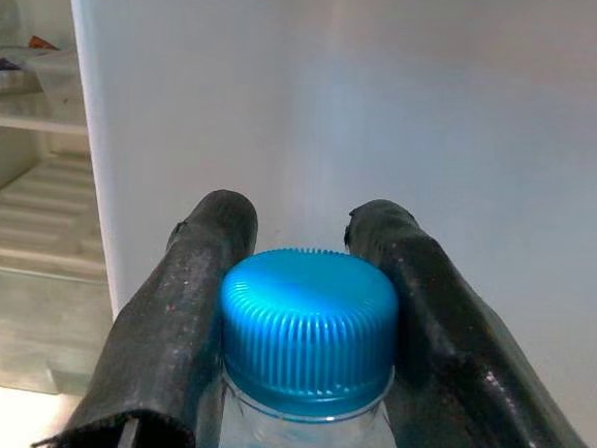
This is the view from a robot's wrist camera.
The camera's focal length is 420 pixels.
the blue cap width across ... 1.0 inches.
